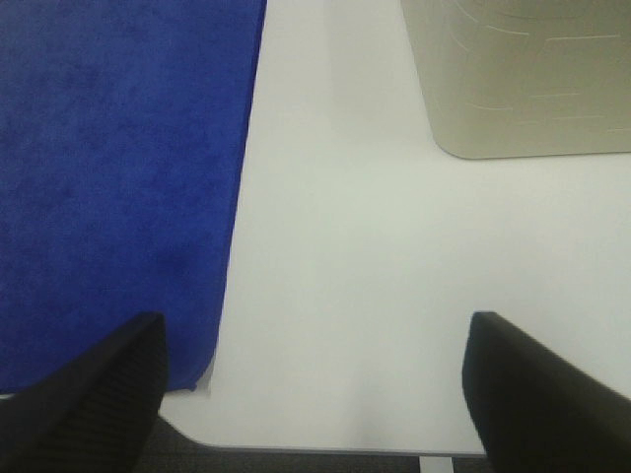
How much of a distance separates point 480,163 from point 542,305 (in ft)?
0.421

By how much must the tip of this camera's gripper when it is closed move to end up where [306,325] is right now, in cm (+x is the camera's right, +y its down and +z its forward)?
(-0.7, 4.1, 21.7)

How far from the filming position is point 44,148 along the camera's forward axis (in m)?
0.428

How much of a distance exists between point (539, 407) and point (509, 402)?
0.038 feet

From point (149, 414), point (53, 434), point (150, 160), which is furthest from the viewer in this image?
point (150, 160)

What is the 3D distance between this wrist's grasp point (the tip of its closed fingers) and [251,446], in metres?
0.209

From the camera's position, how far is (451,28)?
344 mm

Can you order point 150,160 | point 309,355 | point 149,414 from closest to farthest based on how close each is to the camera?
1. point 149,414
2. point 309,355
3. point 150,160

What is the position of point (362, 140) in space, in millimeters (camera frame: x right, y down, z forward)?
(40, -69, 428)

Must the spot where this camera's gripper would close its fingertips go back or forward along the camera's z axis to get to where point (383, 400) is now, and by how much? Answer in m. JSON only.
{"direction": "forward", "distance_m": 0.190}

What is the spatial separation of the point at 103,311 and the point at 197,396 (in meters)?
0.093

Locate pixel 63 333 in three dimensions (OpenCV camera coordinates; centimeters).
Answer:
(-17.1, 7.7, 33.8)

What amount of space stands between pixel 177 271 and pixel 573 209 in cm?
30.5

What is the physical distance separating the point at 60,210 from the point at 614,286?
0.417m

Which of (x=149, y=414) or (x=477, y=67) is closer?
(x=149, y=414)

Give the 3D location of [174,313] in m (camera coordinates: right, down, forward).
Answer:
(-0.098, 0.065, 0.344)

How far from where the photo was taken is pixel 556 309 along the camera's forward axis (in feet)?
1.117

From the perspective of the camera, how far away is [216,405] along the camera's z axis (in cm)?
31.1

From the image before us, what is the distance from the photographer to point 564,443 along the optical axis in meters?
0.079

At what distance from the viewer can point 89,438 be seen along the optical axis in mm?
82

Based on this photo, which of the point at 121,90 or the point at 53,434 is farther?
the point at 121,90

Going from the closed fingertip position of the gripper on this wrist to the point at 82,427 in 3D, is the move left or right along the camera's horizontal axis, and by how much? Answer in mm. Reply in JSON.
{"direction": "left", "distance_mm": 37}

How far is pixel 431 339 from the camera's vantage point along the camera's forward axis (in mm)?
331

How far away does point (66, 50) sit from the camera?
49.7 centimetres

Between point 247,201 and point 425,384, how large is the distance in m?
0.190

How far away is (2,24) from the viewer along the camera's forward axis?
52.1 cm
